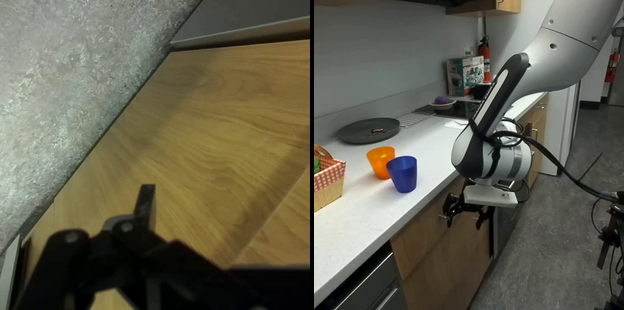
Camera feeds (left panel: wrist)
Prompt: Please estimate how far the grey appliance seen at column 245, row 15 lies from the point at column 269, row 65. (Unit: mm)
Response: approx 152 mm

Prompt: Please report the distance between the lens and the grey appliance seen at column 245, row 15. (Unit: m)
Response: It's roughly 0.475 m from the lens.

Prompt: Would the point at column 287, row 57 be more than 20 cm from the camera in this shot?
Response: yes

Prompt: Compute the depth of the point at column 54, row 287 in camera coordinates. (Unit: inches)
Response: Roughly 3.5 in.

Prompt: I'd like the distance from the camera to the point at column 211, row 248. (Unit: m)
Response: 0.264 m from the camera.

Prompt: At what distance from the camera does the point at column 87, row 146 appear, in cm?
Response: The depth is 87.7 cm.

